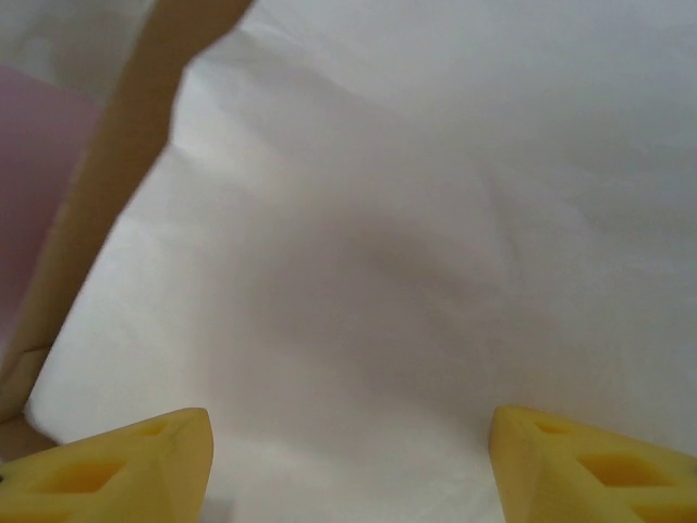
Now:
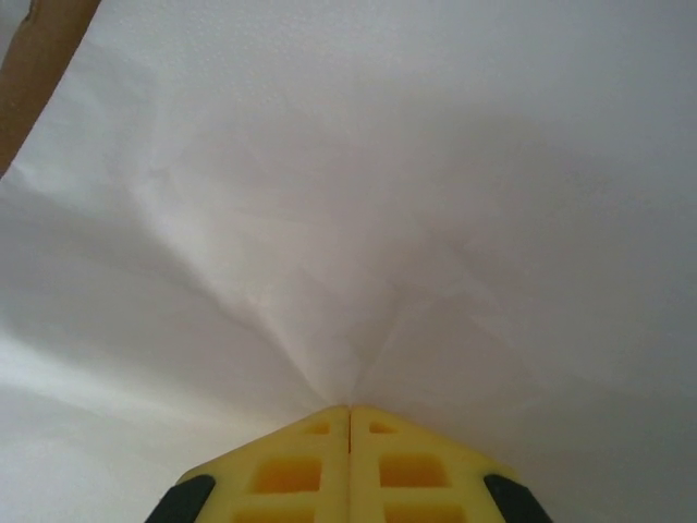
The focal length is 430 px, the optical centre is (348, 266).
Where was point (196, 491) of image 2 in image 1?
on the gripper
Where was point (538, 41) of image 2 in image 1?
out of view
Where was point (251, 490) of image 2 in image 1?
on the gripper
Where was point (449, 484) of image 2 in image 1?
on the gripper
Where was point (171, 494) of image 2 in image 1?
on the gripper
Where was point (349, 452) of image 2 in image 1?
on the gripper
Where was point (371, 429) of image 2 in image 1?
on the gripper
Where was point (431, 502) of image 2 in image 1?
on the gripper
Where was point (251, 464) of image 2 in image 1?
on the gripper
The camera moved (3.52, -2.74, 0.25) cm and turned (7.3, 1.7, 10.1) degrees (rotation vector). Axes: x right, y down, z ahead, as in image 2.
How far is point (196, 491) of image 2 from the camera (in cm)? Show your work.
Match in image 1: it moves with the camera, so can't triangulate
Depth ≈ 6.0 cm
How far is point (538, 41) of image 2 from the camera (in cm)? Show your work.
Match in image 1: out of view, so can't triangulate
Depth ≈ 8.7 cm
